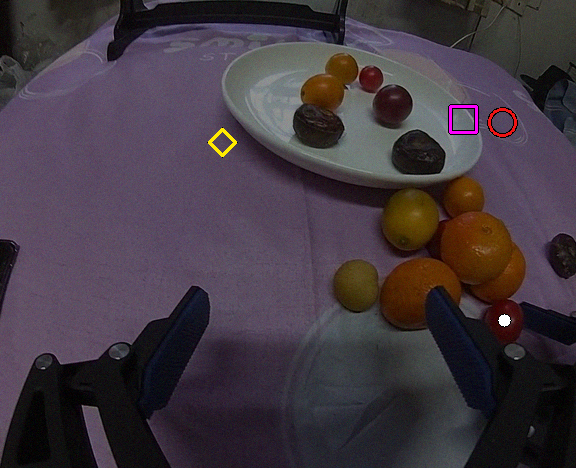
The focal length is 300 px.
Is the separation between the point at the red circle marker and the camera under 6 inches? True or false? false
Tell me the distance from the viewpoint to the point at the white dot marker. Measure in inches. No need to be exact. 6
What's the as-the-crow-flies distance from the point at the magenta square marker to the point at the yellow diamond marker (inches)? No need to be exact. 10
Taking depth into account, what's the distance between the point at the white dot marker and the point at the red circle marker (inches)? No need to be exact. 13
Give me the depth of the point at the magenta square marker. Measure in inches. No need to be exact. 10
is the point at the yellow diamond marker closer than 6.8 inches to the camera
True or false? false
